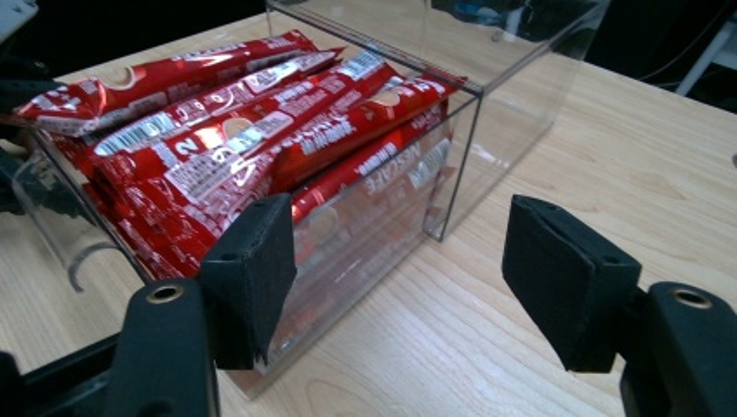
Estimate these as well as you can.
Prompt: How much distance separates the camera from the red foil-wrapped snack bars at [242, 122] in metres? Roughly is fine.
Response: Around 0.16 m.

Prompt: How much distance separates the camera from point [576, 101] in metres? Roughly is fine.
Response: Around 0.39 m.

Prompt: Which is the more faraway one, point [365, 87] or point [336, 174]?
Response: Point [365, 87].

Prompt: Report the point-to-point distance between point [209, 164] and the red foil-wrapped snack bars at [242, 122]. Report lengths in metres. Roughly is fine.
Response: Around 0.03 m.

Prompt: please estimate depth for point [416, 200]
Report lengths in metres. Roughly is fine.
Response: Around 0.20 m.

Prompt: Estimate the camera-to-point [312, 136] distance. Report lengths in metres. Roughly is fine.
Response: Around 0.14 m.

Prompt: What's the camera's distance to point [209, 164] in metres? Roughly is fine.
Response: Around 0.14 m.

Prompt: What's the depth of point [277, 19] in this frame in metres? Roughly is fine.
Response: Around 0.24 m.

